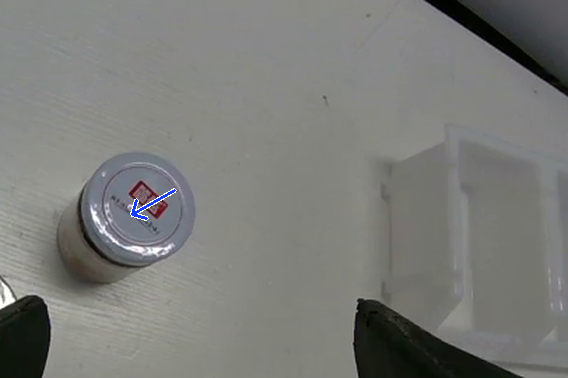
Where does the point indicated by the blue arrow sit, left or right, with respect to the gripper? left
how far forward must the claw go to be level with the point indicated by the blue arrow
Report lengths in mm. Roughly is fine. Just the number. 114
